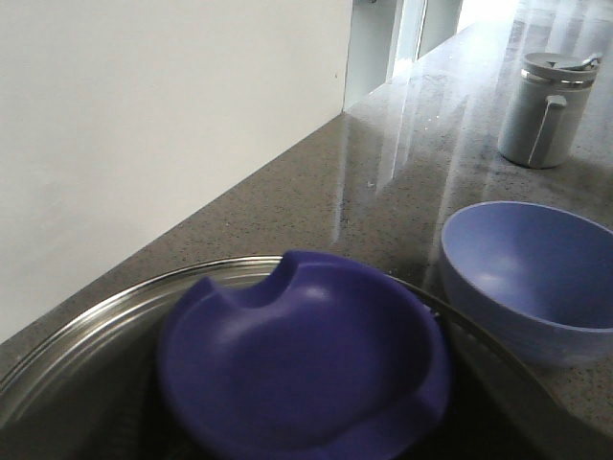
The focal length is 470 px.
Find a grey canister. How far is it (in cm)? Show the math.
Pixel: (552, 91)
Edges: (528, 166), (563, 54)
Apparent size = sqrt((563 - 528)**2 + (166 - 54)**2) = 117 px
True size ~ 14.3 cm
Depth = focal length * true size / apparent size = 470 * 14.3 / 117 = 57.4 cm
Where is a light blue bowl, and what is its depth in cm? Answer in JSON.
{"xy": [527, 267], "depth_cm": 41.0}
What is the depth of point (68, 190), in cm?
34.4
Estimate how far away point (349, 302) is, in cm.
12.5
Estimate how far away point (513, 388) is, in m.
0.088
